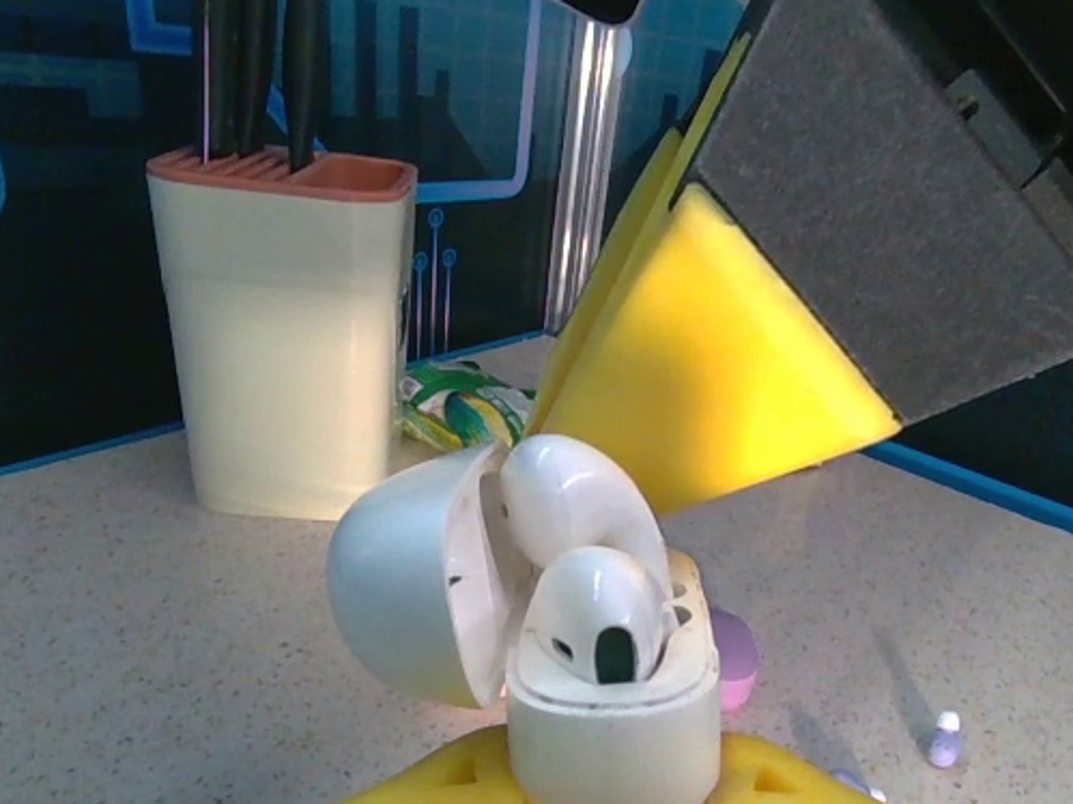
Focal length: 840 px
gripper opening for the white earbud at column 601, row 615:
13mm.
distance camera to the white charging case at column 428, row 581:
69mm.
